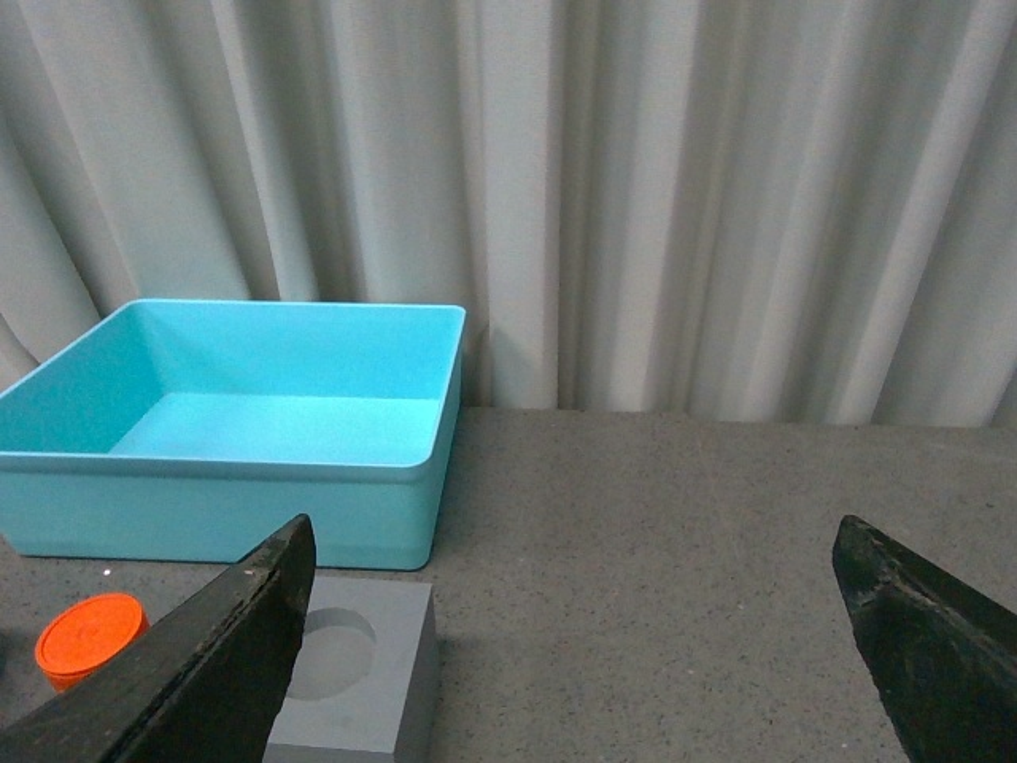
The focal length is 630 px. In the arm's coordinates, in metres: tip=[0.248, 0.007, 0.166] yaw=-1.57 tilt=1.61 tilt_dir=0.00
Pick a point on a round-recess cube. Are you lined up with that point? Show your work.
Round-recess cube: pixel (355, 685)
Where the gripper would land if lowered vertically: below the picture
Offset right in the picture ≈ -0.080 m
Offset up in the picture ≈ 0.108 m
Picture right, in the arm's axes = (cos(yaw), sin(yaw)) = (cos(-1.57), sin(-1.57)) = (0.001, -1.000)
Picture up, in the arm's axes = (-sin(yaw), cos(yaw)) = (1.000, 0.001)
Move = offset right · picture right + offset up · picture up = -0.080 · (0.001, -1.000) + 0.108 · (1.000, 0.001) = (0.108, 0.080) m
New position = tip + move = (0.248, 0.007) + (0.108, 0.080) = (0.356, 0.087) m
Length of the move = √(0.108² + 0.080²) = 0.134 m
Lined up (within 0.02 m)? 0.134 ≥ 0.02, so no
